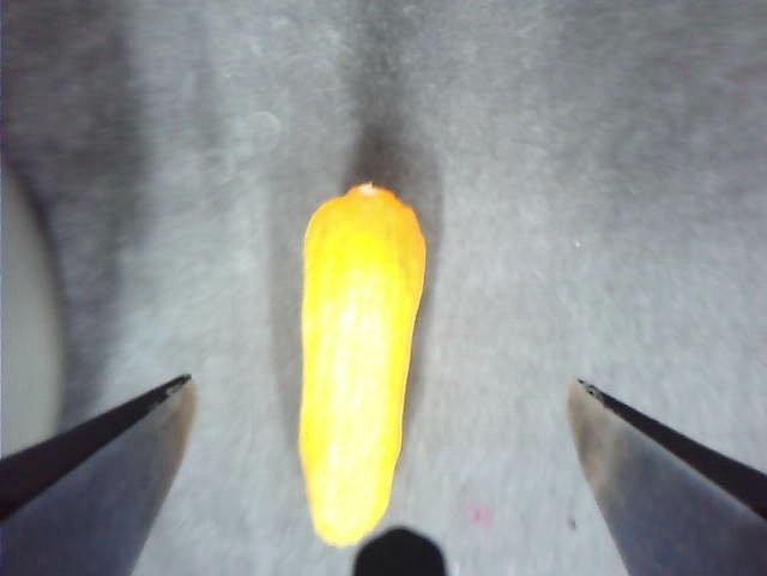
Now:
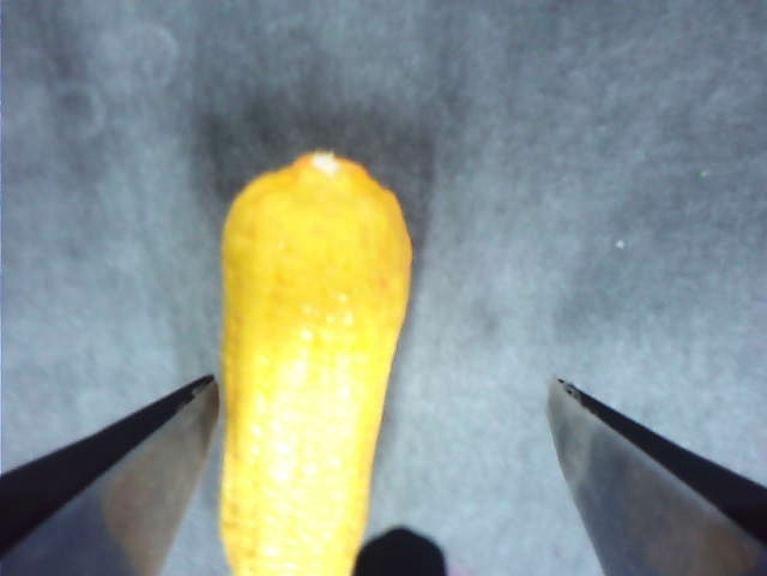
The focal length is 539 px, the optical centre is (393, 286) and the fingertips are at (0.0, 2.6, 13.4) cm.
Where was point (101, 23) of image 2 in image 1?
[234, 113]
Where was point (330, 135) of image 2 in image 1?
[374, 176]
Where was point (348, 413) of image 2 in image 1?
[382, 348]
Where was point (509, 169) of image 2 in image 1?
[495, 193]
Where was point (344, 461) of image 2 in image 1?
[380, 384]
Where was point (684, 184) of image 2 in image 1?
[620, 198]
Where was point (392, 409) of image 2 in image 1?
[420, 371]
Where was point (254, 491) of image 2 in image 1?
[322, 406]
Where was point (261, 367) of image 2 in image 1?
[326, 318]
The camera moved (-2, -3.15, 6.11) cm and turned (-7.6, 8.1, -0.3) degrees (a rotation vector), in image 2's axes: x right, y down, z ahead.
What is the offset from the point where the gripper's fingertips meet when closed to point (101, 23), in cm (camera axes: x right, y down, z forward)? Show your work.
Match in image 1: (234, 113)
Lens distortion: small
Without the rotation = (234, 113) rotated by (7.6, -8.1, 0.3) degrees = (136, 16)
Disparity in x = 136 - 101 = 35 px
Pixels from centre = 136 - 393 = -257 px
Depth = (focal length · move right - pixels from centre · move ahead) / disparity = (539 · (-2) - (-257) · 6.11) / 35 = (-1078 - (-1570.27)) / 35 = 492.27 / 35 = 14.1 cm
Right of the camera = (x - centre x) · depth / focal length = (101 - 393) · 14.1 / 539 = -7.6 cm
Down from the camera = (y - centre y) · depth / focal length = (23 - 286) · 14.1 / 539 = -6.9 cm
Offset = (right, down, depth) - fingertips = (-7.6, -6.9, 14.1) - (0.0, 2.6, 13.4) = (-7.6, -9.5, 0.7) cm
Between the fingers? no
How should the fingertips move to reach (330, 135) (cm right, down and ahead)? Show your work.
Match in image 1: (374, 176)
Lens distortion: small
Without the rotation = (374, 176) rotated by (7.6, -8.1, 0.3) degrees = (295, 96)
Disparity in y = 96 - 135 = -39 px
Pixels from centre = 96 - 286 = -190 px
Depth = (focal length · move down - pixels from centre · move ahead) / disparity = (539 · (-3.15) - (-190) · 6.11) / (-39) = (-1697.85 - (-1160.9)) / (-39) = -536.95 / (-39) = 13.8 cm
Right of the camera = (x - centre x) · depth / focal length = (330 - 393) · 13.8 / 539 = -1.6 cm
Down from the camera = (y - centre y) · depth / focal length = (135 - 286) · 13.8 / 539 = -3.9 cm
Offset = (right, down, depth) - fingertips = (-1.6, -3.9, 13.8) - (0.0, 2.6, 13.4) = (-1.6, -6.5, 0.4) cm
Between the fingers? no
